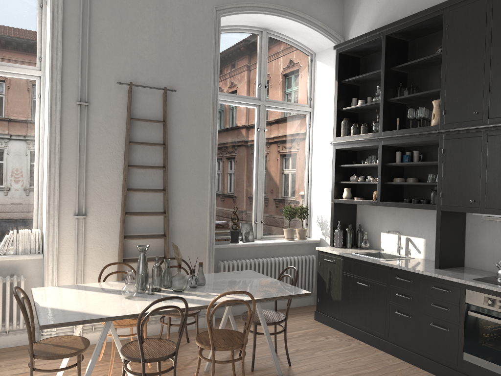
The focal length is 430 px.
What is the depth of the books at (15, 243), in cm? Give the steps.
Edge pixels: (16, 229), (15, 254)
Physical size ≈ 26.1 cm
Size in the image = √((16 - 15)² + (254 - 229)²) = 25 px
Depth = focal length × physical size / size in the image = 430 × 26.1 / 25 = 448.9 cm
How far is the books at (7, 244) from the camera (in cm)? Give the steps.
Edge pixels: (12, 230), (0, 255)
Physical size ≈ 28.0 cm
Size in the image = √((12 - 0)² + (255 - 230)²) = 28 px
Depth = focal length × physical size / size in the image = 430 × 28.0 / 28 = 430.0 cm
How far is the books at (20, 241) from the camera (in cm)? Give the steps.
Edge pixels: (21, 229), (20, 254)
Physical size ≈ 26.1 cm
Size in the image = √((21 - 20)² + (254 - 229)²) = 25 px
Depth = focal length × physical size / size in the image = 430 × 26.1 / 25 = 448.9 cm
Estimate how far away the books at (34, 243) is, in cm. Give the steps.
Edge pixels: (34, 229), (33, 254)
Physical size ≈ 26.8 cm
Size in the image = √((34 - 33)² + (254 - 229)²) = 25 px
Depth = focal length × physical size / size in the image = 430 × 26.8 / 25 = 461.0 cm
